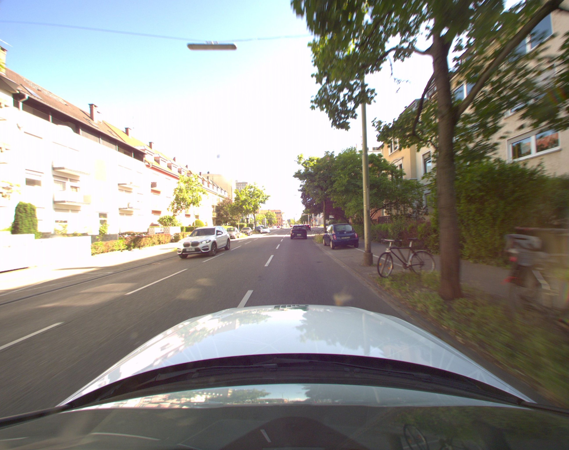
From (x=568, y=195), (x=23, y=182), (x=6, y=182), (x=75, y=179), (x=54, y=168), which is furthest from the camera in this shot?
(x=75, y=179)

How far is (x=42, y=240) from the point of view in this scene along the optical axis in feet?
34.1

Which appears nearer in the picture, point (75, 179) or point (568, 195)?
point (568, 195)

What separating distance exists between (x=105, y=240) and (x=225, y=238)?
8882 mm

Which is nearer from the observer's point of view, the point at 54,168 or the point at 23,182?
the point at 23,182

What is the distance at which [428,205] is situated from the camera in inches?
331

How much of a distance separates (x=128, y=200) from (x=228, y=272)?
26.1m

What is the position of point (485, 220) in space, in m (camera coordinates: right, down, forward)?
(5.92, -0.11, 6.39)

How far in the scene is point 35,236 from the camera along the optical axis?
10142 mm

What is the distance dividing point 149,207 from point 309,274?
1199 inches

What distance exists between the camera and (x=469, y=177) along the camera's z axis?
6.53 metres

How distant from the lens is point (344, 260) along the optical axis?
8.79 metres

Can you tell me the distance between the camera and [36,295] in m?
5.61

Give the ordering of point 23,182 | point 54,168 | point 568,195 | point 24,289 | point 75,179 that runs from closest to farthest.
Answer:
1. point 24,289
2. point 568,195
3. point 23,182
4. point 54,168
5. point 75,179

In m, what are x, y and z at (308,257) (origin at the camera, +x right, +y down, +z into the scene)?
(0.96, 1.56, 10.09)

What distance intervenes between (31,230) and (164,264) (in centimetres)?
952

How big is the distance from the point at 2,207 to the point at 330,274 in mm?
21423

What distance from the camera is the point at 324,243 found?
15.3 m

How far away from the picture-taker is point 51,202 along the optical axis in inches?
685

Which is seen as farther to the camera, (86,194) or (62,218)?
(86,194)

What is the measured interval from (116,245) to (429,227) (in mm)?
18938

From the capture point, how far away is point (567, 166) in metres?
9.98

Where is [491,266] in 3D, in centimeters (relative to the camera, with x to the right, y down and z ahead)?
(609, 127, 639)
